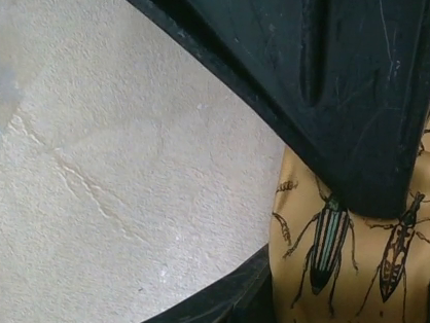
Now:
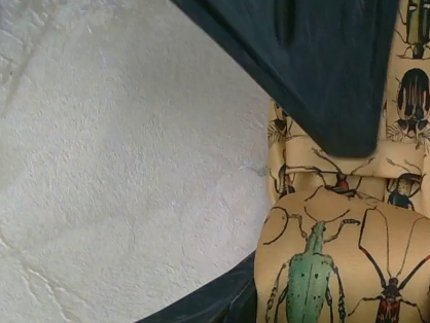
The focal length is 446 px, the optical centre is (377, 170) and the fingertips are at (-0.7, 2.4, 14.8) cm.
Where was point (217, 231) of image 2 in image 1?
[244, 139]
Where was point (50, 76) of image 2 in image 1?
out of view
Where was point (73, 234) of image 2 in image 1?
[102, 134]
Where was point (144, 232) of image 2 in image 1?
[171, 136]
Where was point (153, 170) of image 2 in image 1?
[176, 71]
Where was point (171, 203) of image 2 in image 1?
[196, 107]
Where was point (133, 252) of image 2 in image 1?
[162, 155]
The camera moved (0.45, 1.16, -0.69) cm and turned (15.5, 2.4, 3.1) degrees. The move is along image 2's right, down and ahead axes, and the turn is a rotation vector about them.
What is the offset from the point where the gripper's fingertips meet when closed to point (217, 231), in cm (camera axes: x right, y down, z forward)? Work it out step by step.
Match in image 1: (244, 139)
Lens distortion: small
With the camera's turn undone = (244, 139) rotated by (-15.5, -2.4, -3.1) degrees = (222, 269)
Shift in y = 269 - 231 = 38 px
Pixels from centre = 269 - 170 = 99 px
Depth = (focal length · move down - pixels from centre · move ahead) / shift = (446 · 1.16 - 99 · (-0.69)) / 38 = (517.36 - (-68.31)) / 38 = 585.67 / 38 = 15.4 cm
Right of the camera = (x - centre x) · depth / focal length = (217 - 377) · 15.4 / 446 = -5.5 cm
Down from the camera = (y - centre y) · depth / focal length = (231 - 170) · 15.4 / 446 = 2.1 cm
Offset = (right, down, depth) - fingertips = (-5.5, 2.1, 15.4) - (-0.7, 2.4, 14.8) = (-4.8, -0.3, 0.6) cm
Between the fingers? maybe
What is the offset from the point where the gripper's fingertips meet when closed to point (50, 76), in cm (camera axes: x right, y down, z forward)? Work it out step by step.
Match in image 1: out of view, so can't triangulate
Depth by eye ≈ 16.9 cm
Right of the camera = (x - centre x) · depth / focal length = (50 - 377) · 16.9 / 446 = -12.4 cm
Down from the camera = (y - centre y) · depth / focal length = (76 - 170) · 16.9 / 446 = -3.6 cm
Offset = (right, down, depth) - fingertips = (-12.4, -3.6, 16.9) - (-0.7, 2.4, 14.8) = (-11.7, -6.0, 2.1) cm
Between the fingers? no
